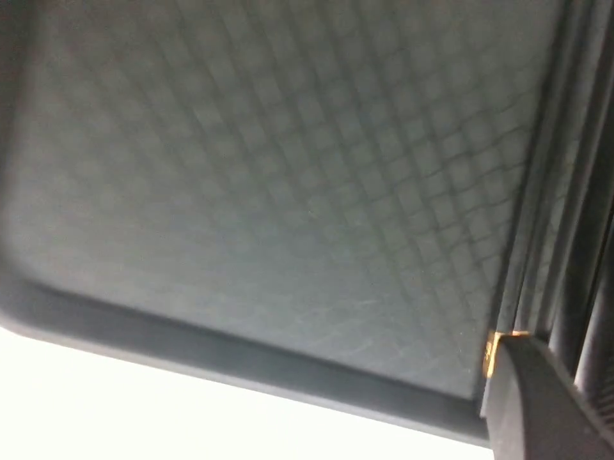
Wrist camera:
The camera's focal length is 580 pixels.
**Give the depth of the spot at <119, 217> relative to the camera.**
Approx. 20.2 centimeters.

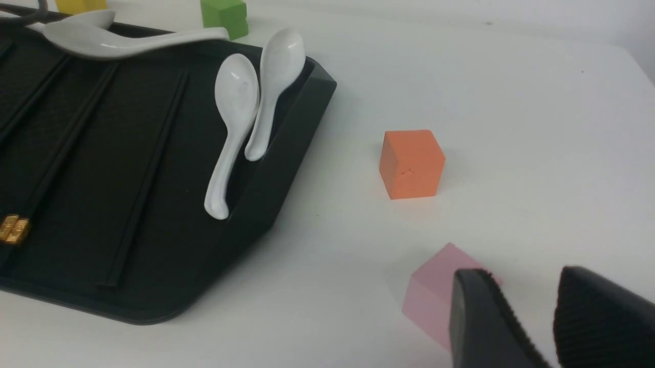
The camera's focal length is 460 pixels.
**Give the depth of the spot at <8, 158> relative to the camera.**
Approx. 33.2 centimeters.

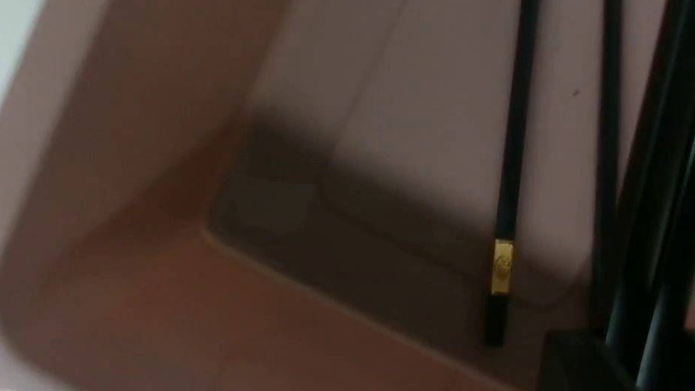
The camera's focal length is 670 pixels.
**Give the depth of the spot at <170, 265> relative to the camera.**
Approx. 22.4 centimeters.

